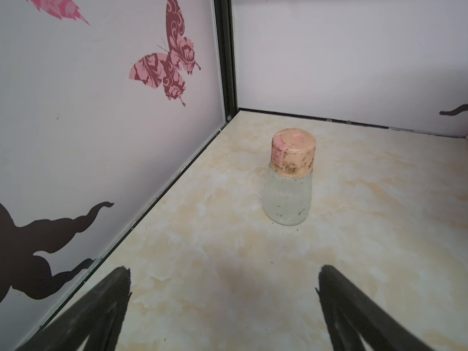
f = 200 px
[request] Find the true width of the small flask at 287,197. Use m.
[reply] A grasp on the small flask at 287,197 requires a jaw opening of about 0.049 m.
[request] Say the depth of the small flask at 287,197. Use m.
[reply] Along the camera's viewing axis, the small flask at 287,197 is 0.231 m out.
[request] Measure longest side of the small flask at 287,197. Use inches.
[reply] A ruler laid along the small flask at 287,197 would read about 4.5 in.
